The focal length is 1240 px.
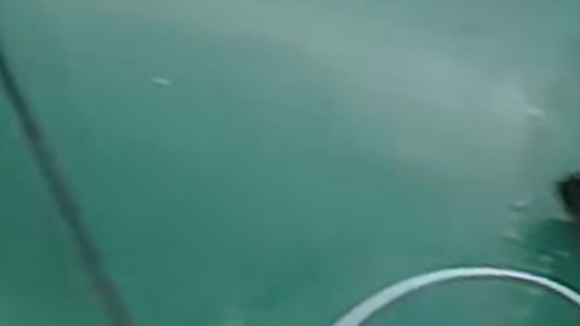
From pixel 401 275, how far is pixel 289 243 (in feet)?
0.132

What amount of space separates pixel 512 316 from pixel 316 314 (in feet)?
0.214

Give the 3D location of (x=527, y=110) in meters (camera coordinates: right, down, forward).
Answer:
(0.085, -0.019, 0.466)

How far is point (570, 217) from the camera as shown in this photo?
0.444 metres

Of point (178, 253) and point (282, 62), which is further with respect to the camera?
point (282, 62)

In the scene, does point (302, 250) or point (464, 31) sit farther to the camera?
point (464, 31)

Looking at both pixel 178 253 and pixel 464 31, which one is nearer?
pixel 178 253

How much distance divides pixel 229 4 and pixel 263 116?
0.047 m

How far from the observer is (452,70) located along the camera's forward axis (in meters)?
0.470

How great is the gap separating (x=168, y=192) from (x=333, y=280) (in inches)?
2.56

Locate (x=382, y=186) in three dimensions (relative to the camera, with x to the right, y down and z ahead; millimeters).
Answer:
(33, 9, 448)

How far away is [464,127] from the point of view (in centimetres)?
46.1

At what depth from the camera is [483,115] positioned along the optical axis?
46.3 cm

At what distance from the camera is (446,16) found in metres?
0.480

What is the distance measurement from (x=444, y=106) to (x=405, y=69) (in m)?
0.020

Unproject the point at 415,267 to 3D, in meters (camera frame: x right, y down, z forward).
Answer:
(0.043, 0.036, 0.436)

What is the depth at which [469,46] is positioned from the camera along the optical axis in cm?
47.6

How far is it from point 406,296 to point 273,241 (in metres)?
0.048

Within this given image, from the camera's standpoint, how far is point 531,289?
0.430 meters

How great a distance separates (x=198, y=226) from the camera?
1.371ft

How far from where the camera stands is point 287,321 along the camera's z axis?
419 millimetres
